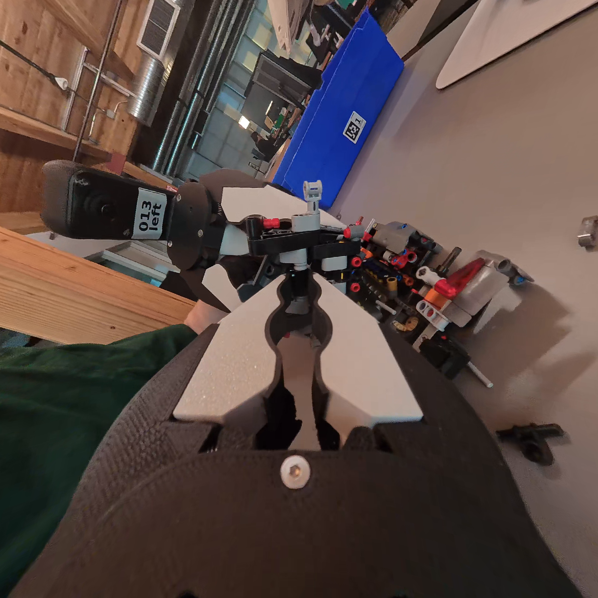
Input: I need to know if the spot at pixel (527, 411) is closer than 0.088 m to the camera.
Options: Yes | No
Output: No
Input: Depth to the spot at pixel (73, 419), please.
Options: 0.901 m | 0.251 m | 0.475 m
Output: 0.251 m
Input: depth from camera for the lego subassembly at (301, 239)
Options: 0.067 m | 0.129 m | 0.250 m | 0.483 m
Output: 0.129 m
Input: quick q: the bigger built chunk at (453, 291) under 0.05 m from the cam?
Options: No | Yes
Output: No
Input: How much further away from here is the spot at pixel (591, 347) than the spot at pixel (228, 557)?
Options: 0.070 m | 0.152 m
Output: 0.070 m
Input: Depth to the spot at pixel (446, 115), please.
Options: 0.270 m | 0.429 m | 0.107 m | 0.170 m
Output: 0.270 m
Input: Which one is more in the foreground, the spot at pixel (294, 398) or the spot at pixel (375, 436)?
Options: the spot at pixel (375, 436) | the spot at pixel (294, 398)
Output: the spot at pixel (375, 436)
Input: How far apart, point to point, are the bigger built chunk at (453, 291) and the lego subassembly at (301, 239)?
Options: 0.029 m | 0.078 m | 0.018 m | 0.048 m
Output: 0.078 m
